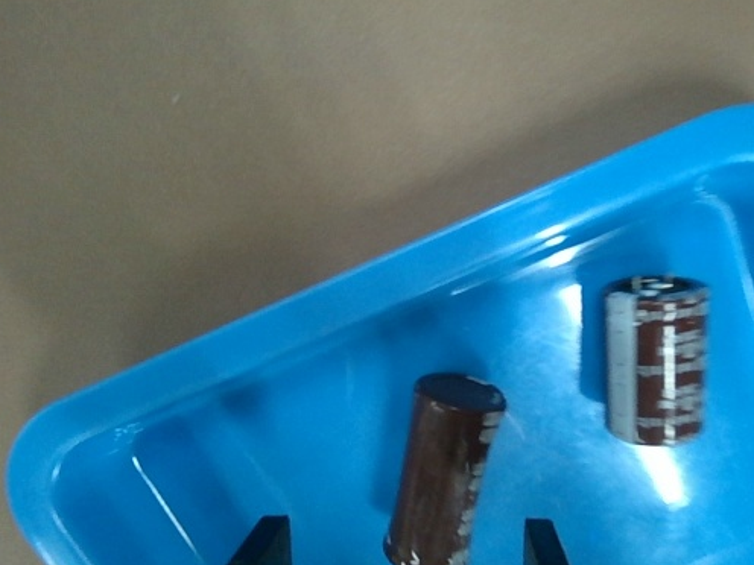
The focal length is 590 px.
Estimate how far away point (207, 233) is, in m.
0.183
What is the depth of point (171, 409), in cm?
18.1
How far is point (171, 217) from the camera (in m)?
0.181
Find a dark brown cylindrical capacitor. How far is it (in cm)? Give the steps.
Position in the image: (459, 410)
Opposite edges: (403, 469), (479, 484)
Apparent size = √((479 − 403)² + (484 − 469)²) = 77 px
Actual size ≈ 2.4 cm
Distance from the camera = focal length × actual size ÷ apparent size = 590 × 2.4 ÷ 77 = 18.4 cm
